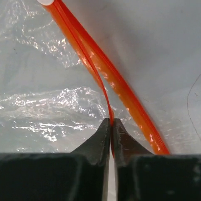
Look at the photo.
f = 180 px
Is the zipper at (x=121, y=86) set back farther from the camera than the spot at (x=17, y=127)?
No

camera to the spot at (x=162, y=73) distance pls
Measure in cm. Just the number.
13.3

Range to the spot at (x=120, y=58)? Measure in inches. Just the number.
5.3

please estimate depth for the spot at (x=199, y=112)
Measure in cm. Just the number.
14.3

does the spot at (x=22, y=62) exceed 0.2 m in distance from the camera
No

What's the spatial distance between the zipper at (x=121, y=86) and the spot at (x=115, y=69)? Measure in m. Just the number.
0.014

